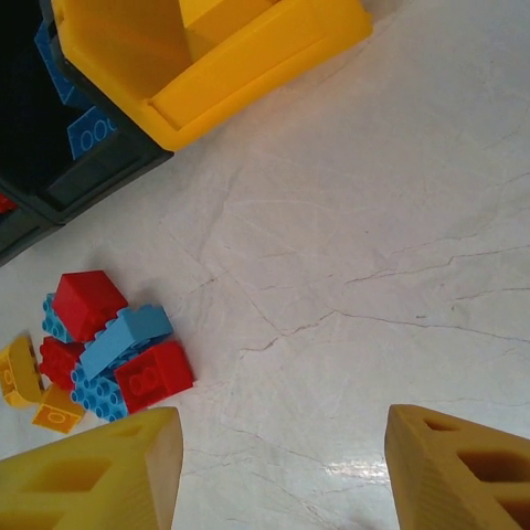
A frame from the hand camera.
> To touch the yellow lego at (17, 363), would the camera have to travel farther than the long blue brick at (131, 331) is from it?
Yes
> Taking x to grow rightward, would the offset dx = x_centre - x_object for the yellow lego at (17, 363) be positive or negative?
Positive
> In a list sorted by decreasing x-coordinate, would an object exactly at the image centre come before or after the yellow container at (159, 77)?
Before
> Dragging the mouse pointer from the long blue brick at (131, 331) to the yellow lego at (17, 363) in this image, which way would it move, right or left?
Left
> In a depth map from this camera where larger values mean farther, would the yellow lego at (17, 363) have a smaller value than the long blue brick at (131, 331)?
No
